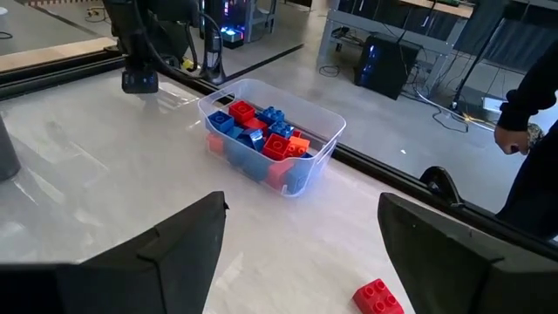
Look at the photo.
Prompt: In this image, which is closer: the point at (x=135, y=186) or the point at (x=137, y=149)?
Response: The point at (x=135, y=186).

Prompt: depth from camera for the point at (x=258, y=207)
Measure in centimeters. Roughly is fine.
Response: Roughly 39cm.

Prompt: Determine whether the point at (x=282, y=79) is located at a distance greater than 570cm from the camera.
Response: No.

